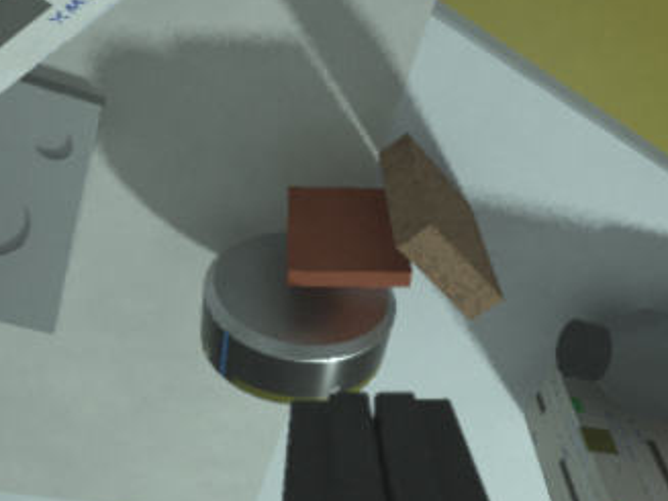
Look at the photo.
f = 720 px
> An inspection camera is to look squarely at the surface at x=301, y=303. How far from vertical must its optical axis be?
90°
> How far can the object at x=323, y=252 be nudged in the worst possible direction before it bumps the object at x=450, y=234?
0.005 meters
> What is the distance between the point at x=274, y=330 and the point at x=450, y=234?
0.079 meters
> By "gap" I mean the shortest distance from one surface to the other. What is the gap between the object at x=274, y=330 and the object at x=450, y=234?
0.028 meters
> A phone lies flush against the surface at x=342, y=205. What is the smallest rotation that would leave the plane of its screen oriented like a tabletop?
90°
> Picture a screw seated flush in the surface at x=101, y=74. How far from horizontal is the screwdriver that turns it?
90°
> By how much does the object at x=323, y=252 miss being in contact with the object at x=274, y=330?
0.014 meters
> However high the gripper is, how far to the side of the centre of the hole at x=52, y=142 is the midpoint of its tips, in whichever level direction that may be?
0.132 meters
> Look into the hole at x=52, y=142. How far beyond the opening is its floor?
0.003 meters
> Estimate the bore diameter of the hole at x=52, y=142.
0.017 meters
